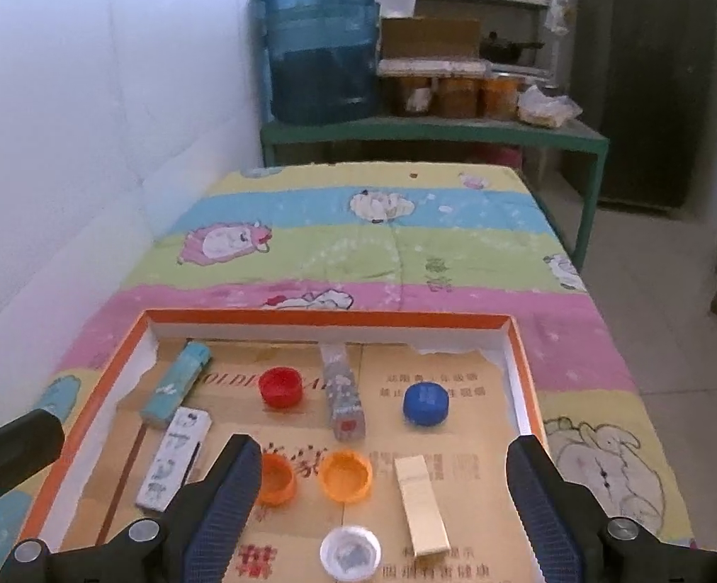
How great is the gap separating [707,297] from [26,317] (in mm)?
1810

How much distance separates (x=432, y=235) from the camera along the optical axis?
488mm

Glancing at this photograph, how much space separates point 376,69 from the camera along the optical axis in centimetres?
94.1

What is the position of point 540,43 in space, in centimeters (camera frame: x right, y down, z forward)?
(77.7, -112.2, 159.5)

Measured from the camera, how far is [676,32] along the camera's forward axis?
128.4 cm

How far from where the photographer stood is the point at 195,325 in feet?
1.13

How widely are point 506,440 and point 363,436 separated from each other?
91 mm

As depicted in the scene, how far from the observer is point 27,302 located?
312 mm

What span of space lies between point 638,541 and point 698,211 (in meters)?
2.40

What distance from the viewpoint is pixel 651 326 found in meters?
1.12

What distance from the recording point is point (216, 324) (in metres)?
0.34

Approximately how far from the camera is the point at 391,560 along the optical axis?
19.6 centimetres

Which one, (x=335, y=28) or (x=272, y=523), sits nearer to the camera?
(x=272, y=523)

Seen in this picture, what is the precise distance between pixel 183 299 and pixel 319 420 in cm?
21.2

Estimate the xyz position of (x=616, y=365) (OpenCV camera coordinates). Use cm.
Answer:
(20.8, 5.7, 30.7)

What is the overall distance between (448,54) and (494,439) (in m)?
0.99

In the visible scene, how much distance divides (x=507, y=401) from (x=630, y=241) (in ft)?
5.47

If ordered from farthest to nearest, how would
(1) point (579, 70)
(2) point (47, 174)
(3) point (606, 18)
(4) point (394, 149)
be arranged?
(1) point (579, 70) → (3) point (606, 18) → (4) point (394, 149) → (2) point (47, 174)

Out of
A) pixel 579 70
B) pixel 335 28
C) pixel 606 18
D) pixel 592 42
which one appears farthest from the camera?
pixel 579 70

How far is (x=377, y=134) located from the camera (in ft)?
3.07

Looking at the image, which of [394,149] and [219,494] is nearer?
[219,494]

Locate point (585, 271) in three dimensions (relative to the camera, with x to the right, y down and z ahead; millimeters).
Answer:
(788, -81, 1381)

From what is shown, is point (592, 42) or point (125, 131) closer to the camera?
point (125, 131)
